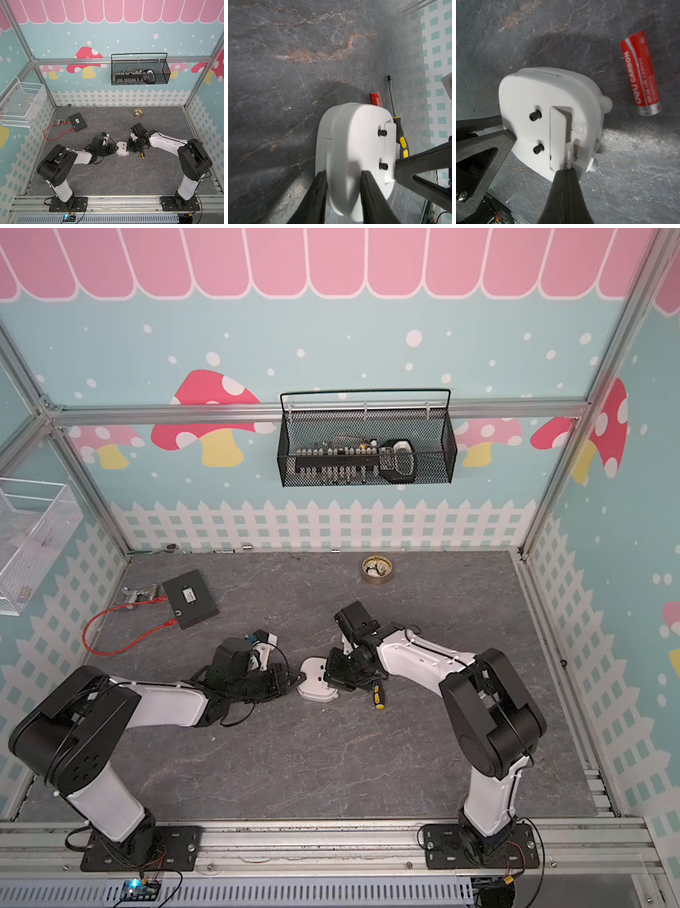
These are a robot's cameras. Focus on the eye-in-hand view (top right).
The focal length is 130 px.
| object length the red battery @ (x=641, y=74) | 47 mm |
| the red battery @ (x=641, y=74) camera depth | 75 mm |
